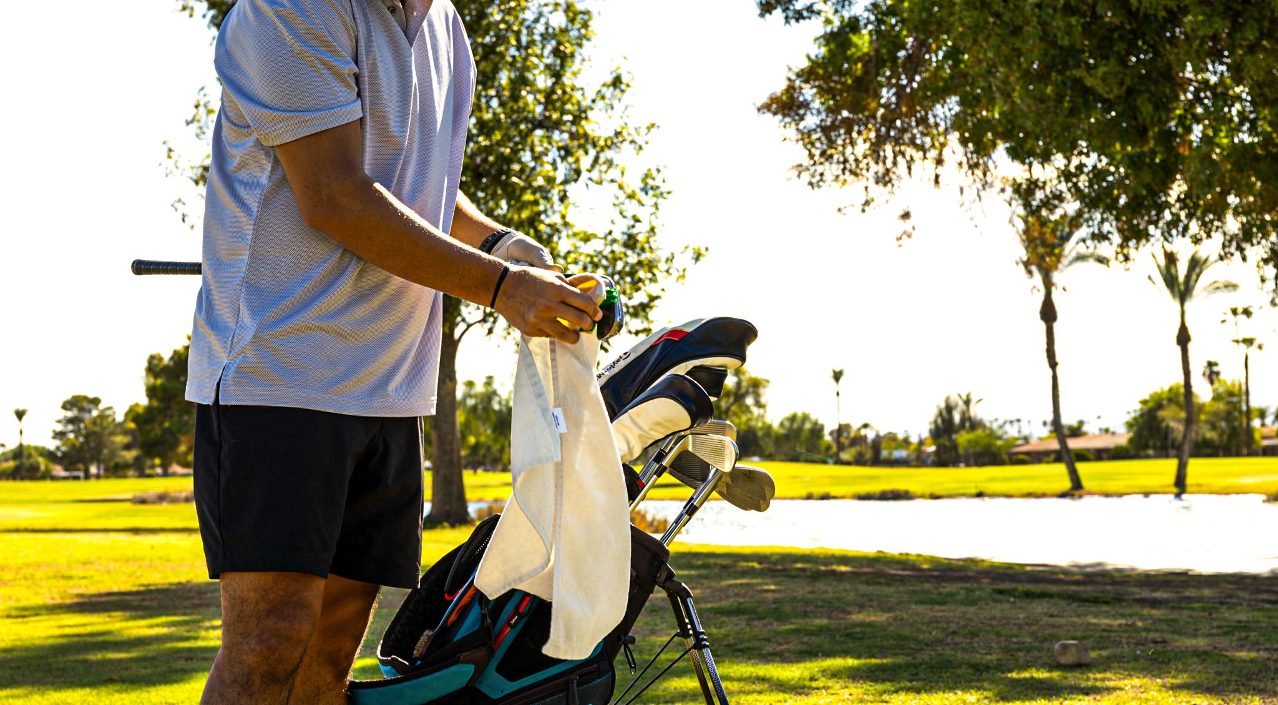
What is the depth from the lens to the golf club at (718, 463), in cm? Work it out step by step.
Edge pixels: (736, 446), (661, 538)
Real size across the view ≈ 31.0 cm
Size in pixels = √((736 - 661)² + (538 - 446)²) = 119 px
Focal length ≈ 960 px
Depth = focal length × real size / size in pixels = 960 × 31.0 / 119 = 250.1 cm
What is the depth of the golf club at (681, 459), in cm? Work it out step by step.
Edge pixels: (626, 480), (737, 447)
Real size across the view ≈ 30.0 cm
Size in pixels = √((737 - 626)² + (480 - 447)²) = 116 px
Depth = focal length × real size / size in pixels = 960 × 30.0 / 116 = 248.3 cm
